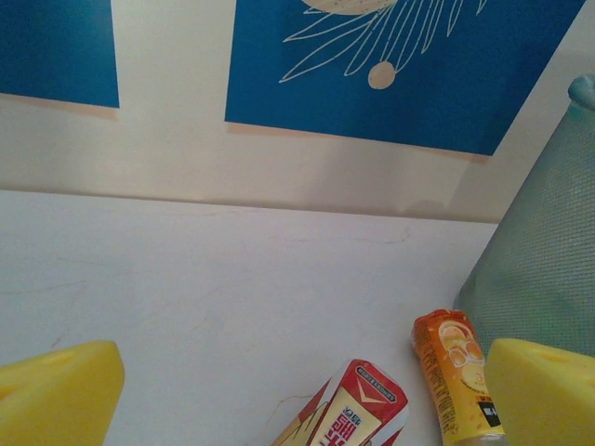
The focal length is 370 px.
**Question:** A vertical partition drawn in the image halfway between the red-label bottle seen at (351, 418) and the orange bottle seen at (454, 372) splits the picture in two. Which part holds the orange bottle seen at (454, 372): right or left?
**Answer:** right

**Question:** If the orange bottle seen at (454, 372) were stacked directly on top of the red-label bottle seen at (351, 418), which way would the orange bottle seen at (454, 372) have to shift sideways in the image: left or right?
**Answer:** left

